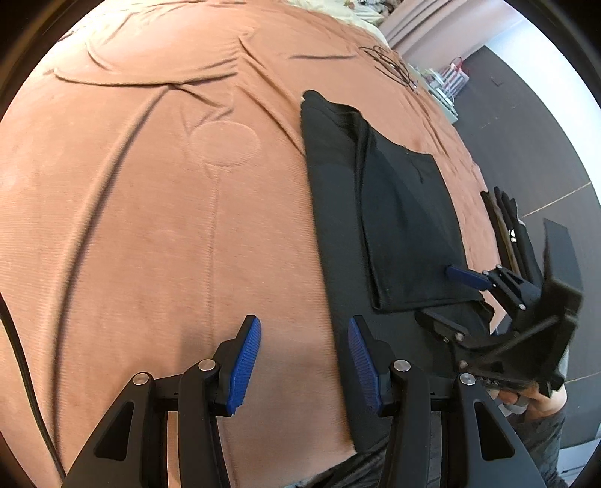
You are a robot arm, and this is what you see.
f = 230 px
As seen in the photo, which lies farther from the camera: the spot at (204, 437) or the spot at (183, 109)? Format: JSON
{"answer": "spot at (183, 109)"}
need distance the spot at (196, 226) to the spot at (277, 261)
Give it in mm. Format: JSON
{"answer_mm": 54}
Looking at this photo, what's the depth of the spot at (305, 247) (mm)? Format: JSON
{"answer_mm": 155}
At what distance from the camera does the spot at (277, 261) appear (mm)? Format: JSON
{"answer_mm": 142}
Tell me the distance from the camera to the spot at (143, 122). Give it in mm. Format: JSON
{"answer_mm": 121}
Less than 200 mm from the camera: is that where the spot at (196, 226) is? Format: JSON
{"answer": true}
What is the distance between the camera and the spot at (301, 424) (mm)? Format: JSON
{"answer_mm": 114}
